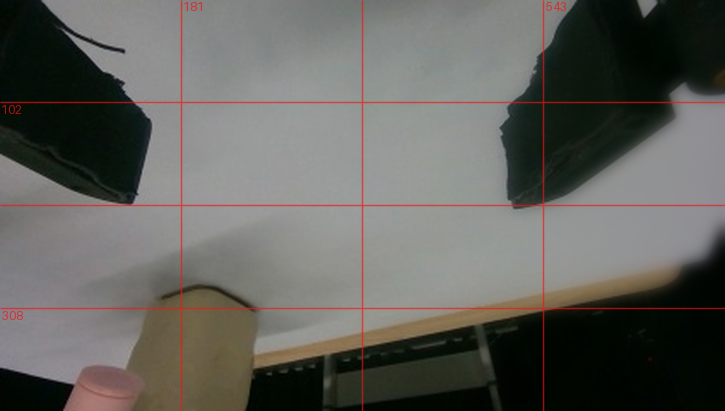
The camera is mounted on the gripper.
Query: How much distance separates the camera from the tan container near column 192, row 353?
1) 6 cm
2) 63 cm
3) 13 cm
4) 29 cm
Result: 4
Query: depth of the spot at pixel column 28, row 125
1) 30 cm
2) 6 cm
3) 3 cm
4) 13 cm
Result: 2
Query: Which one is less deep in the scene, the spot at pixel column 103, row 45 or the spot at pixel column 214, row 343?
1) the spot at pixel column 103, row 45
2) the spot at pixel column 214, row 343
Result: 1
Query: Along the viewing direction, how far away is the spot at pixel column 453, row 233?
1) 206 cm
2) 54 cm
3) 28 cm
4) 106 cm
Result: 3
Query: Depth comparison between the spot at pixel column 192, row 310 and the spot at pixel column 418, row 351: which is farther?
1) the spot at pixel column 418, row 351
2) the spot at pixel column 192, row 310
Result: 1
